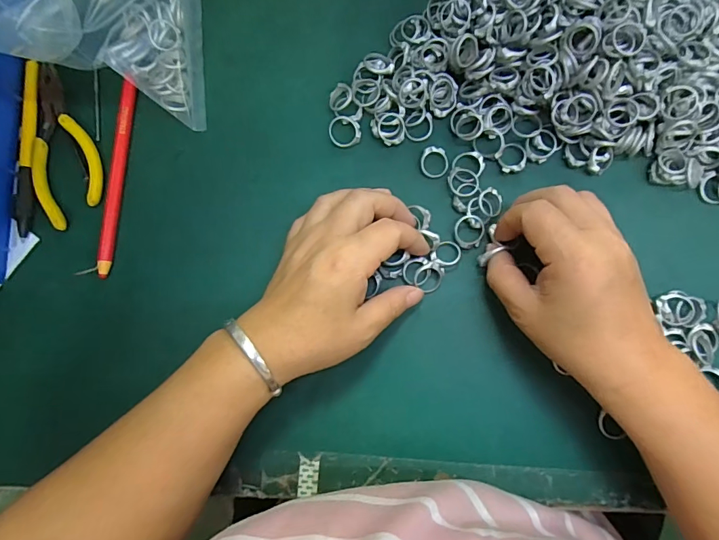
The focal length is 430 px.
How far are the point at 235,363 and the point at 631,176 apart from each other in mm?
298

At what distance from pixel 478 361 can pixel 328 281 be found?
0.407 feet

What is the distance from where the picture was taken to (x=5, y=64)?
0.971 feet

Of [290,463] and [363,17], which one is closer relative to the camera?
[290,463]

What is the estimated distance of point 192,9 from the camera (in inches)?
12.79

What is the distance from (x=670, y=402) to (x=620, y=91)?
0.657 feet

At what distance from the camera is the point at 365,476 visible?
283 millimetres

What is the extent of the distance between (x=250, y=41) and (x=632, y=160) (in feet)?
0.97

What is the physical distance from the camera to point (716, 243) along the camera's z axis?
11.96 inches

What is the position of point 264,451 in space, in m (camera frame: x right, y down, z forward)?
(-0.062, 0.119, 0.285)

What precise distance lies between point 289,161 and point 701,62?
279 millimetres

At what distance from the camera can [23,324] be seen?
0.984ft

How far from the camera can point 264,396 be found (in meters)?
0.24

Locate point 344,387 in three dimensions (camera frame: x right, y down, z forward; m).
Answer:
(-0.010, 0.078, 0.290)

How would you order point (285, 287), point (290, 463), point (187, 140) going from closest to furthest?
point (285, 287) → point (290, 463) → point (187, 140)

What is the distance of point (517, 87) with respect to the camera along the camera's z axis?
303mm

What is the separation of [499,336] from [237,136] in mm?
236

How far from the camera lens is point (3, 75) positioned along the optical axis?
0.29 meters

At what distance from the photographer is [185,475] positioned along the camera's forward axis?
0.22m

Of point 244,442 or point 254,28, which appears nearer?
point 244,442

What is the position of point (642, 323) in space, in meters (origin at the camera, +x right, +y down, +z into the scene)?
(0.152, 0.029, 0.233)

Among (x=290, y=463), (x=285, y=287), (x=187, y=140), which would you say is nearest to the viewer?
(x=285, y=287)
